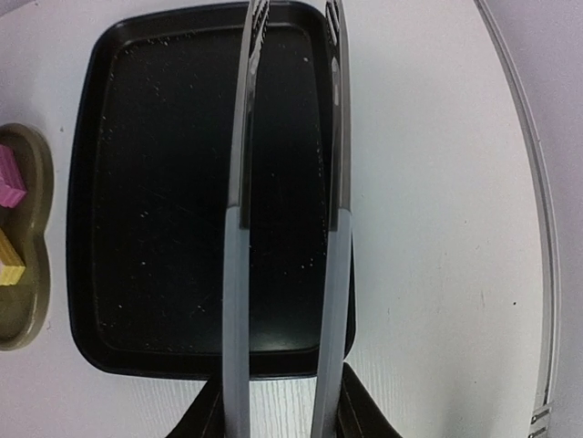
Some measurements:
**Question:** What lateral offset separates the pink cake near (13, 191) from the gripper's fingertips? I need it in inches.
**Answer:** left 10.6 in

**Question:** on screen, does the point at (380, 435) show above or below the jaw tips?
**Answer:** below

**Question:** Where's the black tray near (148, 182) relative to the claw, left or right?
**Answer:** left

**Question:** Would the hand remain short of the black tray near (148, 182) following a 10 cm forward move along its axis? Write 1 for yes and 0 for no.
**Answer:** 1

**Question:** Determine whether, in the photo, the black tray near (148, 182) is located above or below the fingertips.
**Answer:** above

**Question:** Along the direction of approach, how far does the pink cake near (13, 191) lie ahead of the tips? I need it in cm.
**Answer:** roughly 16.1 cm

